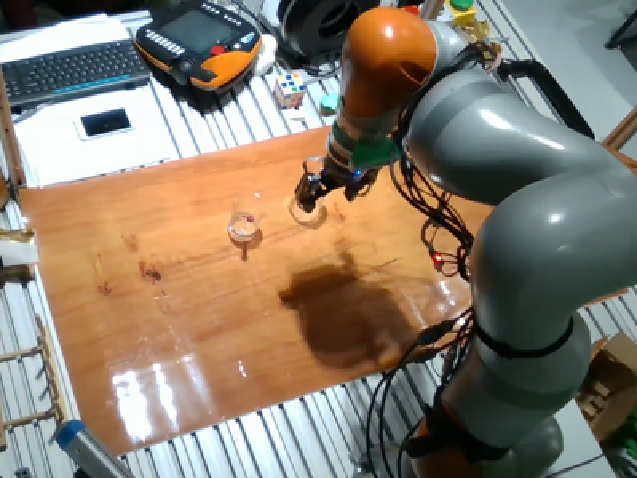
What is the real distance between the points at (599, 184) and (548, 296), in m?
0.122
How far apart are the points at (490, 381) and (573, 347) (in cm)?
10.5
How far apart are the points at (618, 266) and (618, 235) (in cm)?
3.0
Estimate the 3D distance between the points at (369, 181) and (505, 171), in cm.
49.0
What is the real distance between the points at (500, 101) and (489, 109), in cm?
1.8
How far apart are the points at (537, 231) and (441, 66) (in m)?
0.383
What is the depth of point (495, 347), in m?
0.825
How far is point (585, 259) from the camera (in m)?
0.694
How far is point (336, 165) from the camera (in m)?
1.199
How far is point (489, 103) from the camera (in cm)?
83.0
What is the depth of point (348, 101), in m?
1.054
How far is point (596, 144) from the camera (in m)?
0.788
